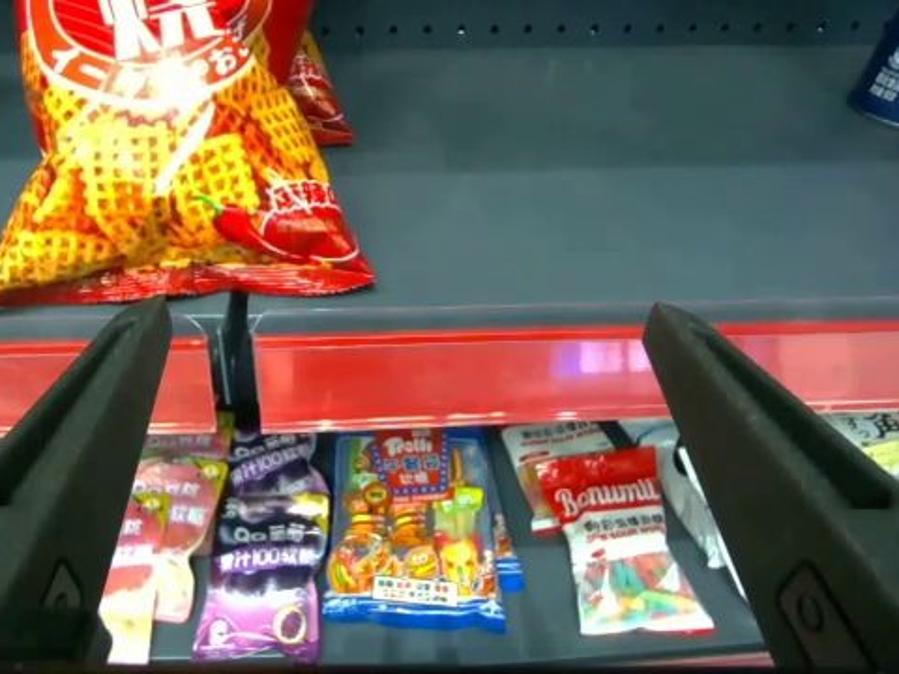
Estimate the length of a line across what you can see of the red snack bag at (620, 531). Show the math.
Real span ≈ 13.8 cm
Edges: (599, 456), (647, 627)
Span in the image = √((647 - 599)² + (627 - 456)²) = 178 px
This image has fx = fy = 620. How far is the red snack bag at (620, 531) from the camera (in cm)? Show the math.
Depth = focal length · real span / span in the image = 620 · 13.8 / 178 = 48.1 cm
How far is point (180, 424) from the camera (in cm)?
22.2
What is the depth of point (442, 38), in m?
0.391
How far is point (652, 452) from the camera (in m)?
0.556
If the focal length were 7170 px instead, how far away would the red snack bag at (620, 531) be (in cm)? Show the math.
Depth = focal length · real span / span in the image = 7170 · 13.8 / 178 = 555.9 cm
